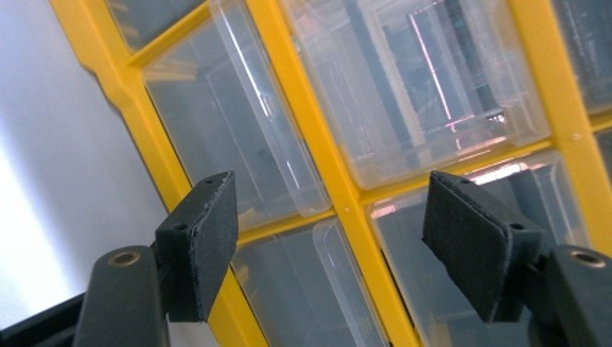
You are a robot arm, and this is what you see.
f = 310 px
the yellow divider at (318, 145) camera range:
15.2 centimeters
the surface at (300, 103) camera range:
15.1 centimeters
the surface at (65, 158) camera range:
15.7 centimeters
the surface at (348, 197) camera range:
15.3 centimeters
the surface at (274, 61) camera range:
15.0 centimeters
